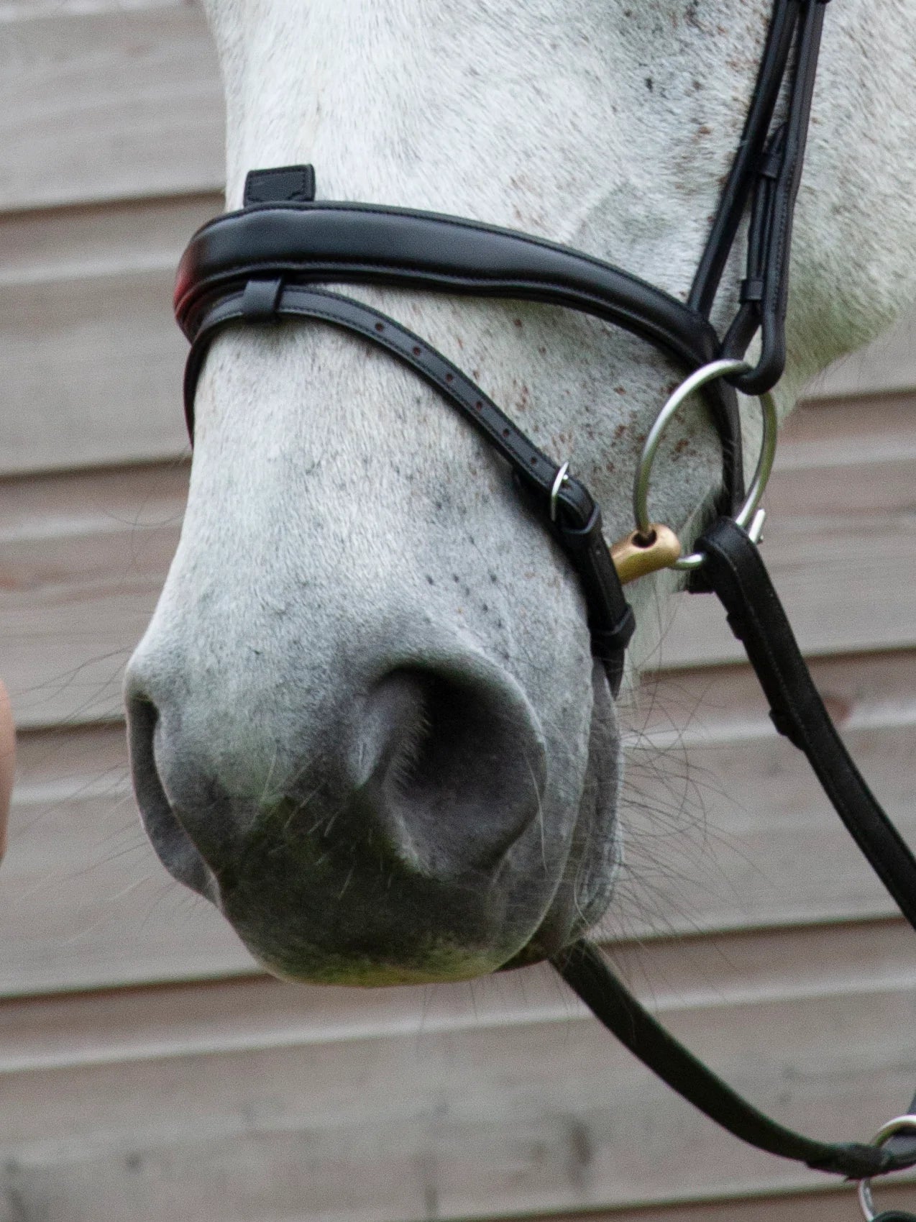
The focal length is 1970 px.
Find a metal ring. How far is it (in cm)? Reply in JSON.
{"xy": [662, 426], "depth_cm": 66.0}
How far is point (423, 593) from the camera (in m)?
0.599
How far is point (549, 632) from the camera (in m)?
0.633
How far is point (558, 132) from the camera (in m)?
0.642
